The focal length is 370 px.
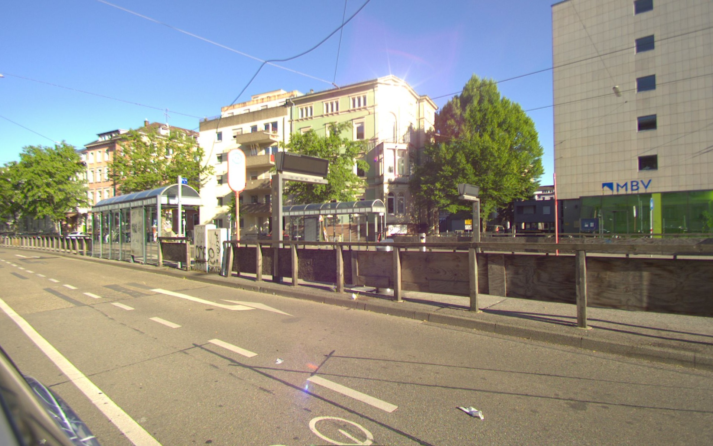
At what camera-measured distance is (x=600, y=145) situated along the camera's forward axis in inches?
1317

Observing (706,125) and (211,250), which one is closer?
(211,250)

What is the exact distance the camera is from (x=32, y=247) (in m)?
29.4

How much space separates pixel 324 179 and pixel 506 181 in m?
24.7

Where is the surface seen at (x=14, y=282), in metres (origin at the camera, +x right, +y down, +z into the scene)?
(-10.23, 1.78, 11.26)

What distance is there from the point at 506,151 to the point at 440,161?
5.34 meters

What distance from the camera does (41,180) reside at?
177 feet

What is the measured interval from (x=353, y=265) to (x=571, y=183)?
34717 millimetres

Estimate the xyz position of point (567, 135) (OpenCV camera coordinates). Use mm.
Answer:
(20602, -7980, 35193)

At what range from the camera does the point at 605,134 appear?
33152 mm

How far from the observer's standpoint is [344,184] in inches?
1271

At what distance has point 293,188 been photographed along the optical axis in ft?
120

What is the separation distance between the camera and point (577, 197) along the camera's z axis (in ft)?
114

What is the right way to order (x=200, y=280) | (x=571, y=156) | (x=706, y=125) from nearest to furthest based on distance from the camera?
1. (x=200, y=280)
2. (x=706, y=125)
3. (x=571, y=156)

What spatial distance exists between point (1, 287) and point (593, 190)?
131 feet

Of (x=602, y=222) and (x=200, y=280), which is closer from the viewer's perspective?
(x=200, y=280)

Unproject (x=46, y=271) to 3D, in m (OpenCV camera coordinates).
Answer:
(-11.61, 1.87, 14.16)

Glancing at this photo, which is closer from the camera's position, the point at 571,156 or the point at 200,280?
the point at 200,280

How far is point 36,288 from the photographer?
9.88 m

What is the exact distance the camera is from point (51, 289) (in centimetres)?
965

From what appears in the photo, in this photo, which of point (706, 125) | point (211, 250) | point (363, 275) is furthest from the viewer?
point (706, 125)

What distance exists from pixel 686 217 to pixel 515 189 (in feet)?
42.6

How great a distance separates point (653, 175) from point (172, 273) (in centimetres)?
3681
